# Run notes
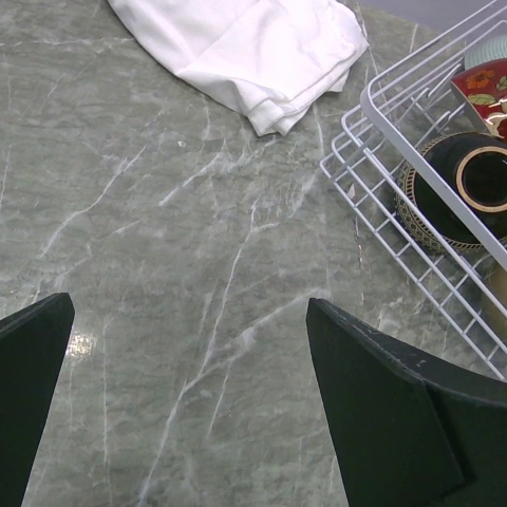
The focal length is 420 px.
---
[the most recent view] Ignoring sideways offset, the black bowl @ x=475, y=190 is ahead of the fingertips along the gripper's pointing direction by 170 millimetres.
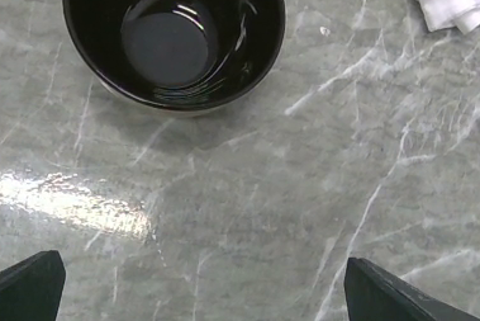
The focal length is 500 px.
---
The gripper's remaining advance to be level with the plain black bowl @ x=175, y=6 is 202 millimetres.
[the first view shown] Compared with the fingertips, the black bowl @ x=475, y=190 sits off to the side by 221 millimetres right.
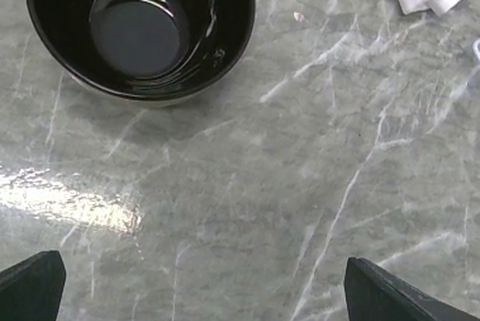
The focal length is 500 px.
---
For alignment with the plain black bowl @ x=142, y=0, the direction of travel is left.
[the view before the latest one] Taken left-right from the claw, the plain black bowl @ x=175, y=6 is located 25 millimetres left.
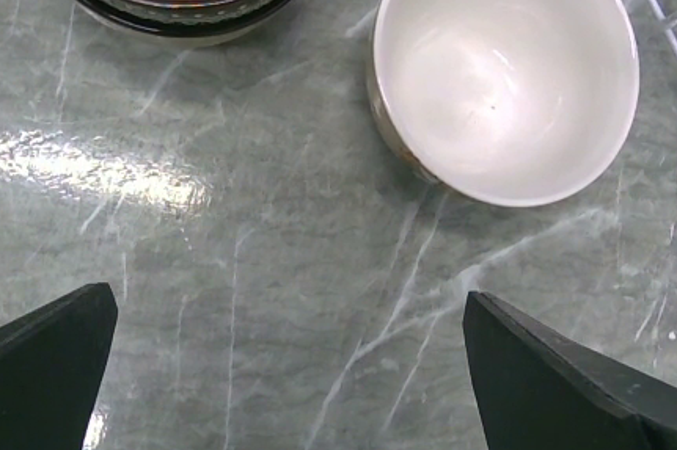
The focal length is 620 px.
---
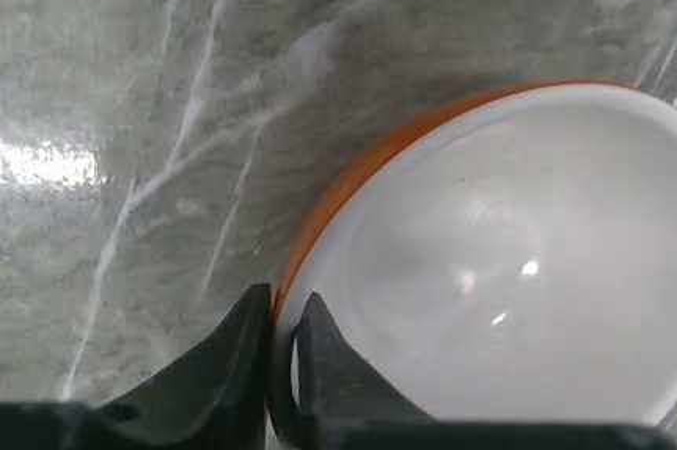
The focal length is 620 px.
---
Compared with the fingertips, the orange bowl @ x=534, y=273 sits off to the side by 72 millimetres right.
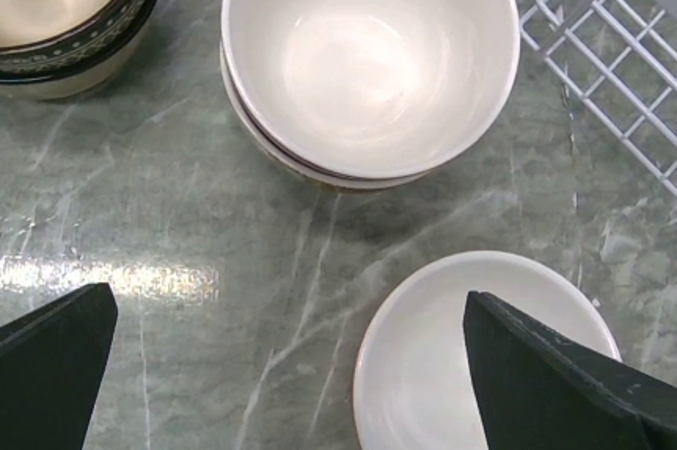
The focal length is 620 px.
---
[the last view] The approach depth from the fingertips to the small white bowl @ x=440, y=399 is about 42 millimetres.
